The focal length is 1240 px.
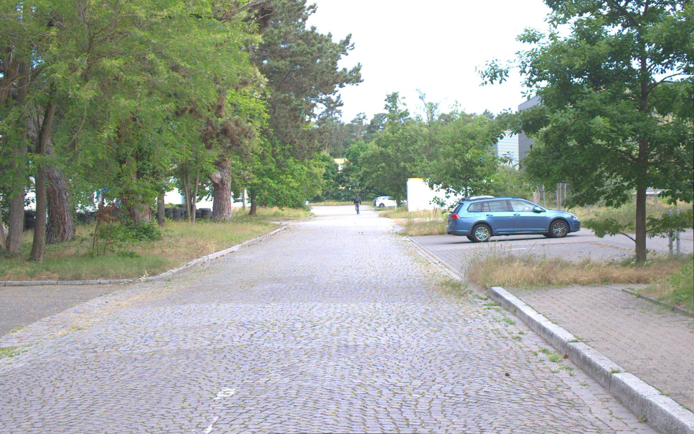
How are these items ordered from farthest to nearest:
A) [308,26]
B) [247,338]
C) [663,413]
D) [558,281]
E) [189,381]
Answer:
[308,26] → [558,281] → [247,338] → [189,381] → [663,413]

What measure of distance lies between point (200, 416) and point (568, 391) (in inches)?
126

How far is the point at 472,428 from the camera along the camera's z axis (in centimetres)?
848

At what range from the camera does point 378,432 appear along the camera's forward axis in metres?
8.12

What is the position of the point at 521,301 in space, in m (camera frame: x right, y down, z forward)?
(2.43, 1.21, 16.97)

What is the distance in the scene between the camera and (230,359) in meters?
11.7

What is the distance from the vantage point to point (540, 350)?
12.8 meters

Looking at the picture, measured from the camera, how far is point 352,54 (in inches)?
2300

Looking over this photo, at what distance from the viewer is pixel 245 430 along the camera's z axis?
318 inches

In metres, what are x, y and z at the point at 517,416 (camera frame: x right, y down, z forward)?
(1.26, 1.48, 9.02)

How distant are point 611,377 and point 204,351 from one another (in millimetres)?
4309

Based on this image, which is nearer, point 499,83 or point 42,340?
point 42,340

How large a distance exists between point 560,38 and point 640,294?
447 cm

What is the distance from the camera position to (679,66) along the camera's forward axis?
1984cm

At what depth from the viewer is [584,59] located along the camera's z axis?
64.2 feet

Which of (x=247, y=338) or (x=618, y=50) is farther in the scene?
(x=618, y=50)

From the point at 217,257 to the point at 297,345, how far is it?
20.4 m

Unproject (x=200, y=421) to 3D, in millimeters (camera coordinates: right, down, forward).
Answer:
(-1000, 1432, 8558)

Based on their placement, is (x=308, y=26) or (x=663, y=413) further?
(x=308, y=26)

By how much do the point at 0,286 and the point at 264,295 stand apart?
6.53m

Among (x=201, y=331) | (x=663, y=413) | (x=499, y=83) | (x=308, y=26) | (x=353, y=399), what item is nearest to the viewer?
(x=663, y=413)

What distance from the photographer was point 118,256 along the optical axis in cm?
2778

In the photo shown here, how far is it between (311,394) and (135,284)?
1502 centimetres
